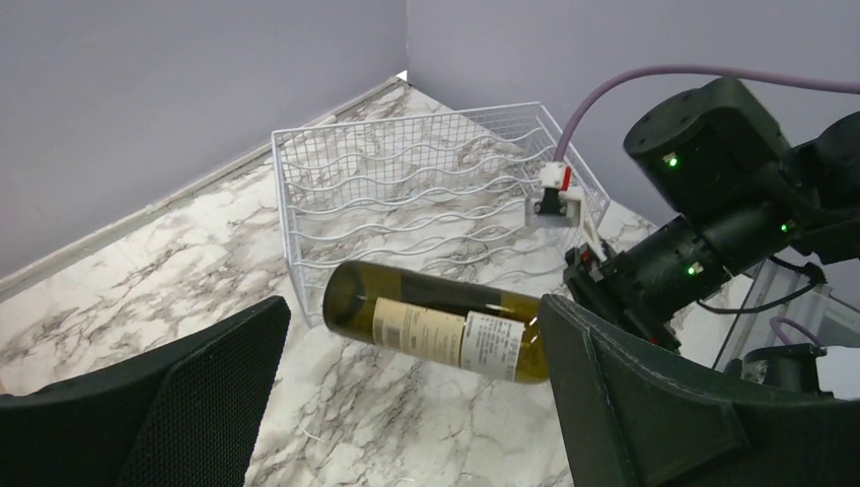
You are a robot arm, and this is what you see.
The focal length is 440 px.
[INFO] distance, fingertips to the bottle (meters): 0.21
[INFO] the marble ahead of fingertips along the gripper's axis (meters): 0.09
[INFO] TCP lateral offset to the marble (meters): left 0.05
